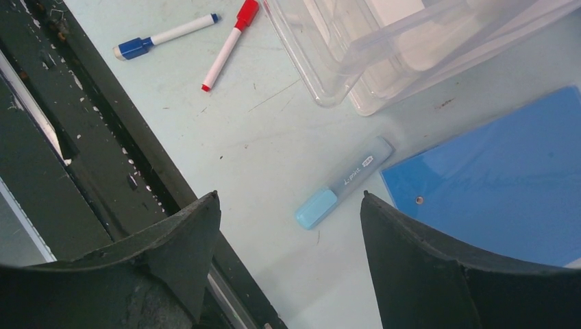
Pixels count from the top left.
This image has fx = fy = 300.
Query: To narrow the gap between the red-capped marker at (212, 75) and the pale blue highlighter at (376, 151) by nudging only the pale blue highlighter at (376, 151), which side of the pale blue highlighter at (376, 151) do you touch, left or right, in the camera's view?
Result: Right.
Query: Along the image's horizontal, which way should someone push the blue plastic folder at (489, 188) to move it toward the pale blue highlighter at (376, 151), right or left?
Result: Left.
